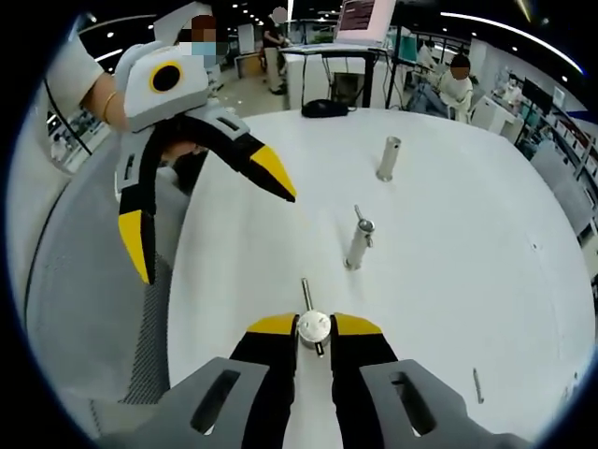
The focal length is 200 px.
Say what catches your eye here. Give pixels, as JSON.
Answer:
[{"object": "thin silver cotter pin", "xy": [306, 295]}]

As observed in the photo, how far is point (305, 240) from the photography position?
0.210m

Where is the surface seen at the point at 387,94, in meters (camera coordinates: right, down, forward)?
(0.774, -1.324, 1.525)

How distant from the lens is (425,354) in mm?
133

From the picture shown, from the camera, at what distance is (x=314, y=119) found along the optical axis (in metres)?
0.393

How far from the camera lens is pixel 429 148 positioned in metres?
0.334

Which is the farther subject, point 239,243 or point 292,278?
point 239,243

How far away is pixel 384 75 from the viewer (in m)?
1.382

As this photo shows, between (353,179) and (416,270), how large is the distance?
0.150 metres

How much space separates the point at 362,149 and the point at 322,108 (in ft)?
0.518

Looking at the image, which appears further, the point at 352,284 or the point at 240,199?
the point at 240,199

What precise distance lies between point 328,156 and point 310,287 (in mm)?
210

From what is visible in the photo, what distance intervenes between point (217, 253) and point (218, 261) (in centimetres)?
1.1

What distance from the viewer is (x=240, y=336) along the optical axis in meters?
0.151

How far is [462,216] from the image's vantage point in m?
0.227

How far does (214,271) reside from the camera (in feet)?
0.618

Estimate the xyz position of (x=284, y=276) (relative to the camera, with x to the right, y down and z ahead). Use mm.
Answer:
(-23, 47, 187)

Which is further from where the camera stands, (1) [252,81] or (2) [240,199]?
(1) [252,81]
